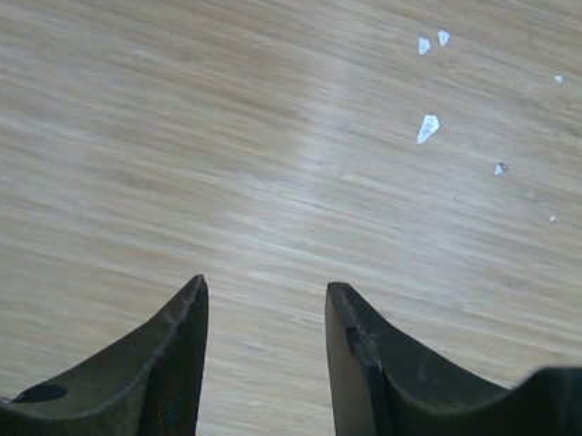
camera depth of pixel (574, 88) = 29 centimetres
distance camera to pixel (328, 172) = 29 centimetres
distance camera to pixel (69, 404) = 7 centimetres
depth of pixel (469, 80) = 28 centimetres
farther object (pixel (169, 310) | pixel (554, 291)) = pixel (554, 291)
depth of pixel (49, 182) = 28 centimetres
